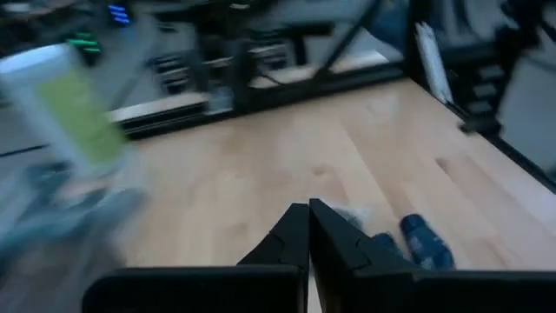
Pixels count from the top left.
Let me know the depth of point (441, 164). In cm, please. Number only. 39.9
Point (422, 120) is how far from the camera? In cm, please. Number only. 48.7
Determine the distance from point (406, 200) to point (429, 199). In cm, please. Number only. 2.9
